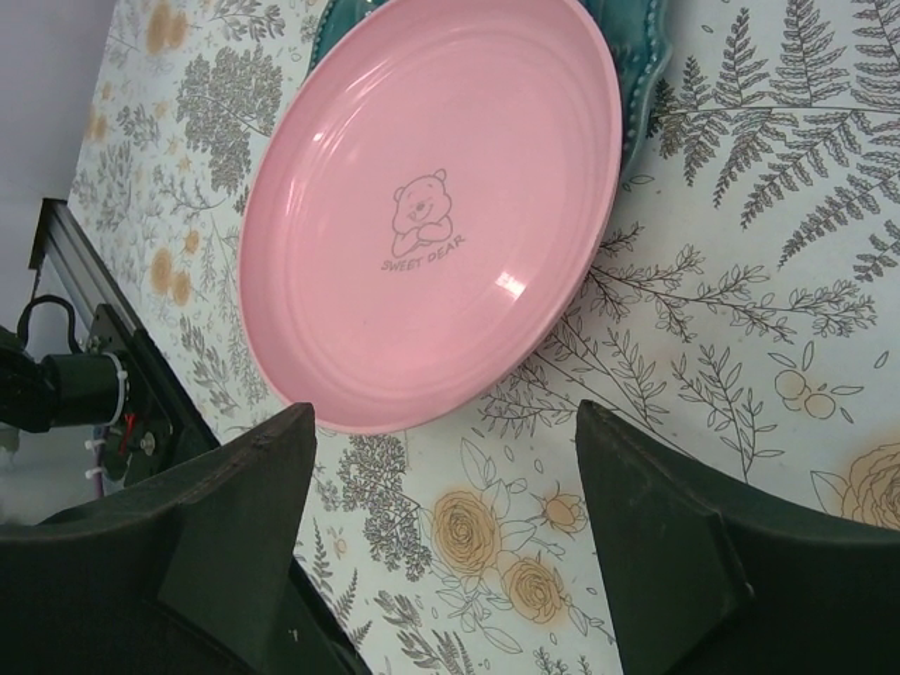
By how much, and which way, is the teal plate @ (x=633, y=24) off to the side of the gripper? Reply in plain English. 0.066m right to line up with the teal plate @ (x=633, y=24).
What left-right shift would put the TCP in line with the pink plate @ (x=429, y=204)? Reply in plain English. Should be 0.008m left.
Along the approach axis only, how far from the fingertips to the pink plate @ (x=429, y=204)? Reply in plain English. Close to 0.123m.
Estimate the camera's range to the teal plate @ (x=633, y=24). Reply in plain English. Depth: 0.193m.
